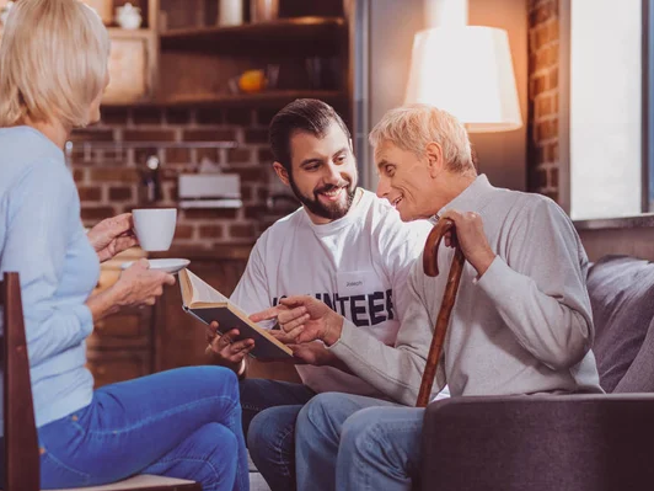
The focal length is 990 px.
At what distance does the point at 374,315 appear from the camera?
236cm

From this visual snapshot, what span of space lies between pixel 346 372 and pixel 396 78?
1.73 m

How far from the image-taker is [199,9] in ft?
16.4

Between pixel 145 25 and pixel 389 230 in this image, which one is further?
pixel 145 25

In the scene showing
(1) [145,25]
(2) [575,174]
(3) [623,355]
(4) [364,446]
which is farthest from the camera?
(1) [145,25]

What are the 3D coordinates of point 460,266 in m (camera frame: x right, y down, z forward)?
(0.24, 0.04, 1.81)

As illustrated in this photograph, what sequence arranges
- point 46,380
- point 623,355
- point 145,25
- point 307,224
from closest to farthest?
point 46,380 < point 623,355 < point 307,224 < point 145,25

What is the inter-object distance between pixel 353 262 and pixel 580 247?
0.69m

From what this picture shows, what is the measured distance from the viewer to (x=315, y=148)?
2.51 metres

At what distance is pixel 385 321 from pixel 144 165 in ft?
9.62

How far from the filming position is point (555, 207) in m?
1.84

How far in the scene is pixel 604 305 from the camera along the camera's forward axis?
7.57 ft

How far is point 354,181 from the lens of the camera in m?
2.49

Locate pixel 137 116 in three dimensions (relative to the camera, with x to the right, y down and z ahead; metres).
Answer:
(-0.97, -0.66, 5.04)

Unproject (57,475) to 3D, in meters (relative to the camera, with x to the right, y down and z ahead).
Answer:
(-0.40, 0.34, 1.44)

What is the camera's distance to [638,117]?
3.12 meters

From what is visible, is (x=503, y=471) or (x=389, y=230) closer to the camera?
(x=503, y=471)

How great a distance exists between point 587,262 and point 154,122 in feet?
11.6

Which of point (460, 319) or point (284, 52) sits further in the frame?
point (284, 52)

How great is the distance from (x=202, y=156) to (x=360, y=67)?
4.74 ft

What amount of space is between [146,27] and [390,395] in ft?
10.7

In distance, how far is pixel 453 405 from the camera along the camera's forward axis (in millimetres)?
1552

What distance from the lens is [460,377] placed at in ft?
6.17
